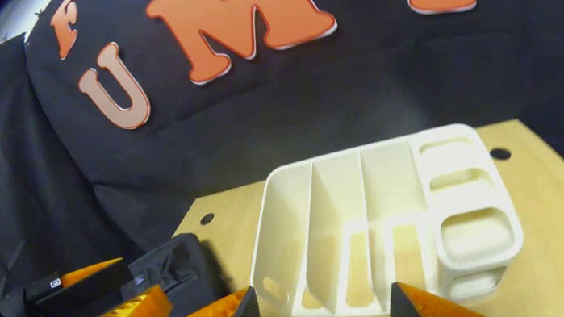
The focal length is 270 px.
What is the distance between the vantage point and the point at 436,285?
0.28 metres

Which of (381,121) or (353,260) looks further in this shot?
(381,121)

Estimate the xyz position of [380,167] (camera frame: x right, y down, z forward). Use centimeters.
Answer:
(15.6, 1.4, 39.2)

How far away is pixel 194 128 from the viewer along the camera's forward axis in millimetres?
696

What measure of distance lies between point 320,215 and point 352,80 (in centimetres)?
32.1

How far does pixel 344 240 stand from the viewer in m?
0.45

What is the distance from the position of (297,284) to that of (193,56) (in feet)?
1.91

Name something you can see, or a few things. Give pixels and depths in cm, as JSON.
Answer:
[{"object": "bookshelf", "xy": [377, 229], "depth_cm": 43.4}, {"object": "schoolbag", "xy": [182, 268], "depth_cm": 51.4}]

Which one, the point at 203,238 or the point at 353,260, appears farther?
the point at 203,238

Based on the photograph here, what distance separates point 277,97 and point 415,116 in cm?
32.1

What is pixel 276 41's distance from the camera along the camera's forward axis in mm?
478

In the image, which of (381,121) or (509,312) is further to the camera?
(381,121)

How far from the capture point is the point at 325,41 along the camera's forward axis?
0.46 meters

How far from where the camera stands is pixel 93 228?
866mm

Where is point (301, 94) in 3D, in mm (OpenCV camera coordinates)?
(40, -162, 565)

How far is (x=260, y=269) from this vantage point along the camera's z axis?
0.34m

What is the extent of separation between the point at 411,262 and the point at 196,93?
0.62m

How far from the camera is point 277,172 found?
17.80 inches
